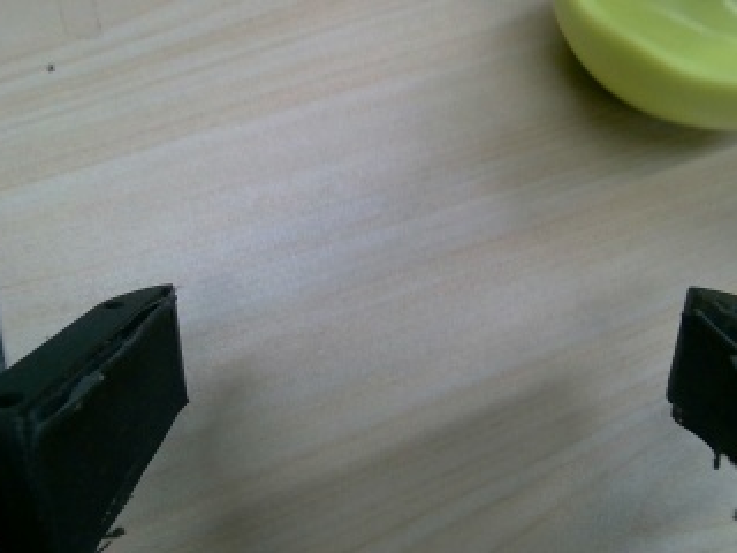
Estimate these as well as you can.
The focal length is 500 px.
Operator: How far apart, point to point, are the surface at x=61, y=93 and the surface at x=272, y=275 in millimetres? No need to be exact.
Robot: Estimated: 76 millimetres.
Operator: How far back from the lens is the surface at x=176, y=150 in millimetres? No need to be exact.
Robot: 127 millimetres from the camera.
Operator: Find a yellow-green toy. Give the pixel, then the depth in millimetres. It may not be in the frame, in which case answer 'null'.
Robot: x=724, y=56, 87 millimetres
